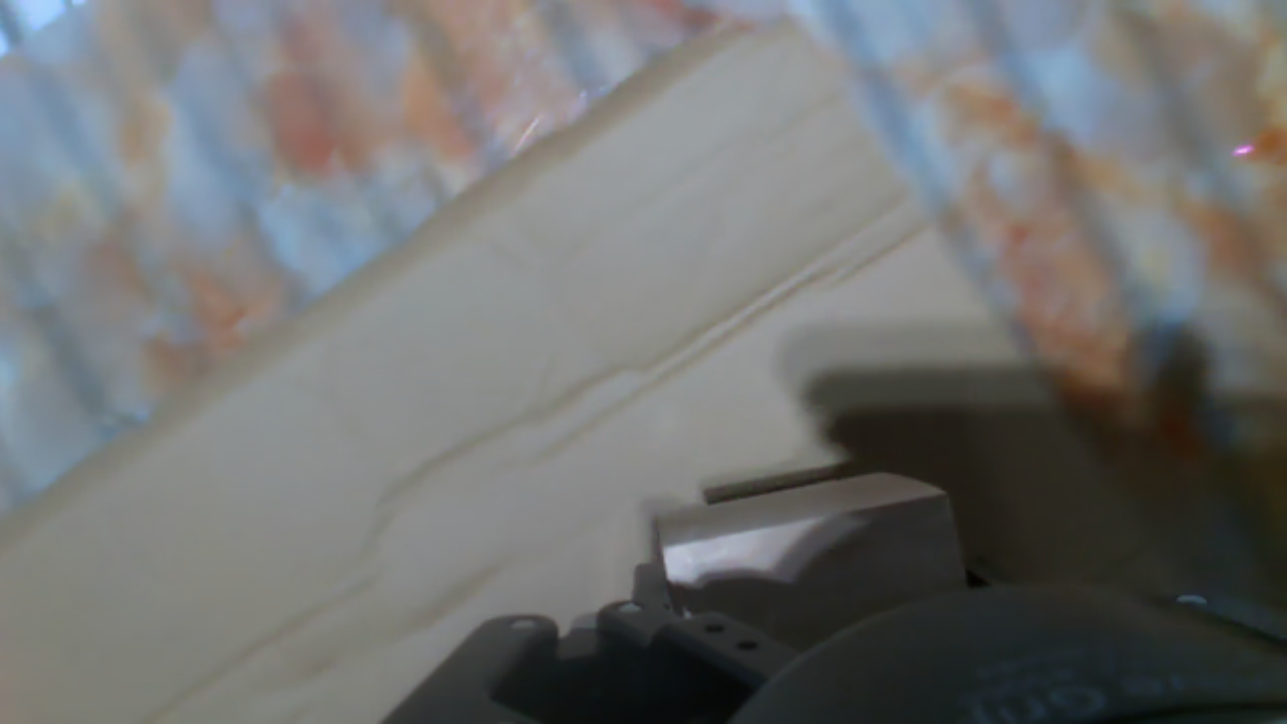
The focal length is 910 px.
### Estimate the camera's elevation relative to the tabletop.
The camera is 336mm above the tabletop.

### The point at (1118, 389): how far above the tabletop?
Measured up from the tabletop, the point at (1118, 389) is at 0mm.

